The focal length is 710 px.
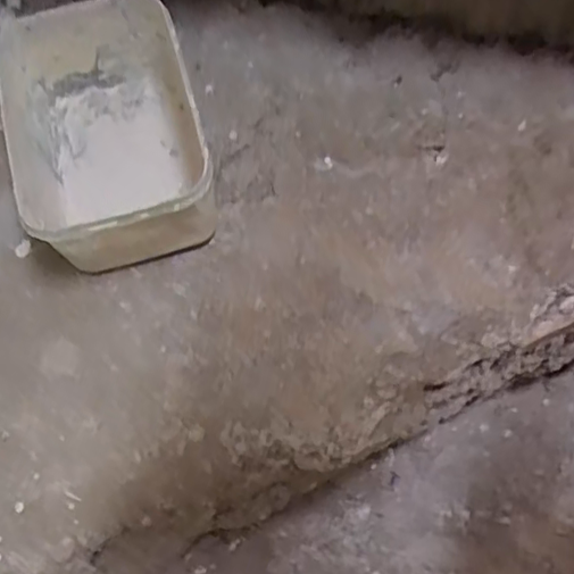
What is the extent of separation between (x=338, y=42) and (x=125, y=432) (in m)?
0.380

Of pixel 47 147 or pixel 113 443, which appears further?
pixel 47 147

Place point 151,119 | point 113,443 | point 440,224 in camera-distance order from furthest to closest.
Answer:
point 151,119
point 440,224
point 113,443

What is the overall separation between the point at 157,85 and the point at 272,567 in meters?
0.446

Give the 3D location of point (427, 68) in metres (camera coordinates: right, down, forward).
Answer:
(0.123, -0.190, 0.622)

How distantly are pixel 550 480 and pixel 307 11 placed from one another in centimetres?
49.7

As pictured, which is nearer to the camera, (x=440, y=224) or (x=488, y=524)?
(x=440, y=224)

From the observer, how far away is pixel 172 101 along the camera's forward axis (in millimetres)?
629

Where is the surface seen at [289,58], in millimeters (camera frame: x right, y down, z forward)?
(2, -203, 641)

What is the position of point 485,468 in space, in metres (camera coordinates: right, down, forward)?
(0.192, 0.176, 0.677)

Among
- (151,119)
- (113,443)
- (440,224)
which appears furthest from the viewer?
(151,119)

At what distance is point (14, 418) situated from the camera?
52.9 cm

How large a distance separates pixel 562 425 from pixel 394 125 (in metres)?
0.344

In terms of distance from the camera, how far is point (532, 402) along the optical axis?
689mm

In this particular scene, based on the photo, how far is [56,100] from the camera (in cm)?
63.8

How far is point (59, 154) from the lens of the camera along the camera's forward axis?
61.5cm

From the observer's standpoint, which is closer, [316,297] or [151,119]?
[316,297]

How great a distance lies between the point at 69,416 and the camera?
1.718ft

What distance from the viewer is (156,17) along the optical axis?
59.0cm

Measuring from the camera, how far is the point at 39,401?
1.744 feet

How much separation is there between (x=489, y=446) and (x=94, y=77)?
50.0 centimetres

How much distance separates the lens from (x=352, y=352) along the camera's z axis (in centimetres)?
53.1
